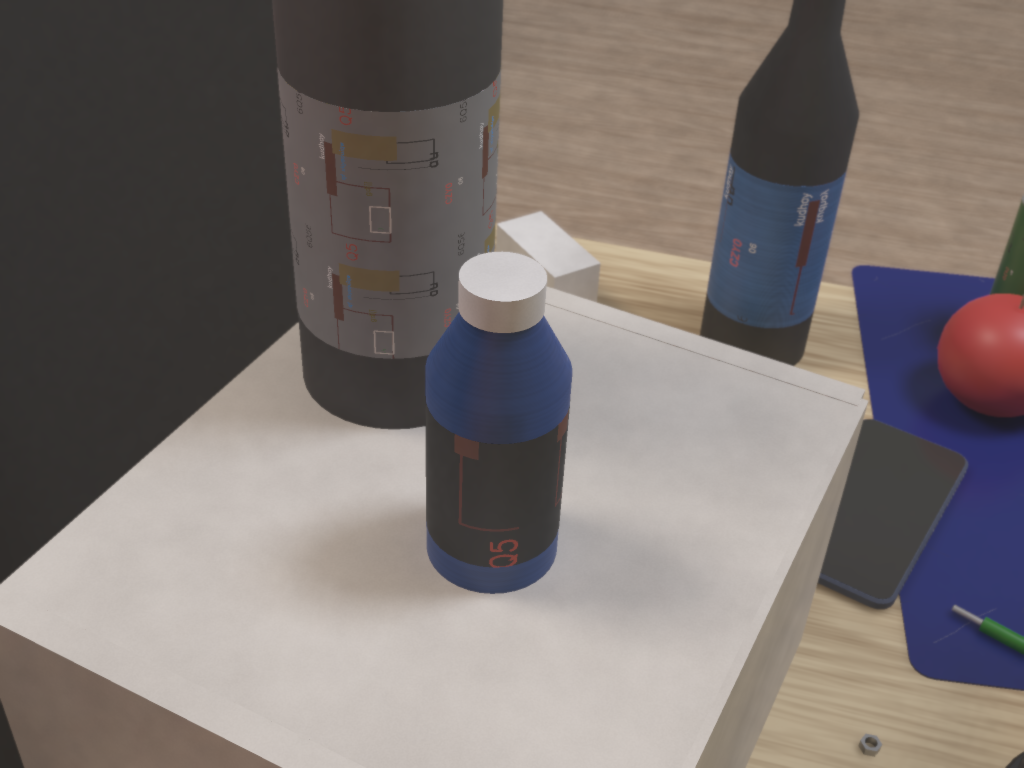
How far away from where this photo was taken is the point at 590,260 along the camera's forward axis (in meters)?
0.894

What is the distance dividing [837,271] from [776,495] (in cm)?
201.8

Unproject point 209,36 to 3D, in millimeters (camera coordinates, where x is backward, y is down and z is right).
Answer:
(-837, -230, -201)

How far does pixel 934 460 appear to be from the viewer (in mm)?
807

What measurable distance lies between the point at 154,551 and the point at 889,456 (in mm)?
492

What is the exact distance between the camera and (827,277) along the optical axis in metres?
2.452

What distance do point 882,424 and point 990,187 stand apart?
6.986 ft

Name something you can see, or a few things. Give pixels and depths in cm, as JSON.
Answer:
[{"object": "phone", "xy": [887, 512], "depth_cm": 76.8}, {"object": "bottle", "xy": [496, 430], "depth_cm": 43.7}]

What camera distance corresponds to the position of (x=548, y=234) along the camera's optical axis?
0.919 m

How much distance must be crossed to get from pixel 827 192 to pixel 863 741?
0.343 meters

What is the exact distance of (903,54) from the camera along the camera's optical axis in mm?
3281

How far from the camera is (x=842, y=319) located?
3.088 ft

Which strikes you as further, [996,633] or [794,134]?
[794,134]

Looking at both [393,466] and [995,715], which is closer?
[393,466]

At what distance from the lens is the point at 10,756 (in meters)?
0.771

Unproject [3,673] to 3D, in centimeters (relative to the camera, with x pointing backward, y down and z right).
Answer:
(-49.2, 11.3, -19.8)

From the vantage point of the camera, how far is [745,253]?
0.833 meters
